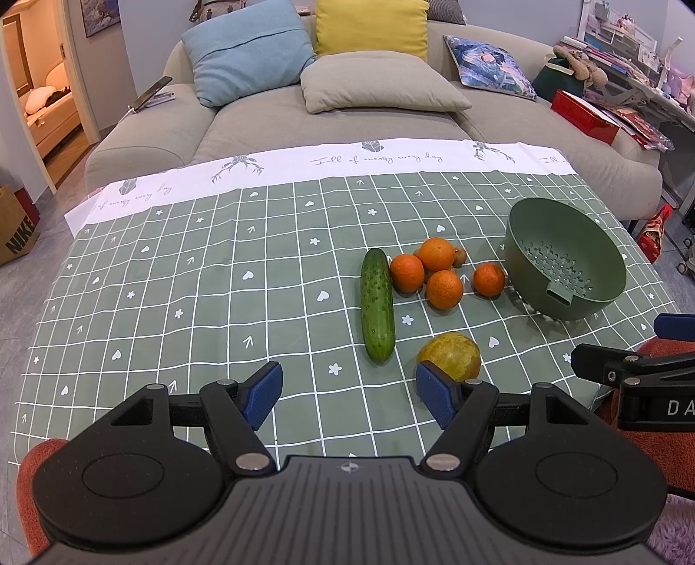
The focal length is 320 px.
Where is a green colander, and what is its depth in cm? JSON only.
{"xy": [563, 264], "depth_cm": 43.5}
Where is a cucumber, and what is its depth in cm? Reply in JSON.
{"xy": [375, 279], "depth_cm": 36.9}
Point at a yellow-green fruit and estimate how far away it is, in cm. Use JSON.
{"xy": [452, 352], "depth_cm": 28.1}
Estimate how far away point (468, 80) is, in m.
0.938
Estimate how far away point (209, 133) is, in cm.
77.1
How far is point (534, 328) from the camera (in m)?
0.358
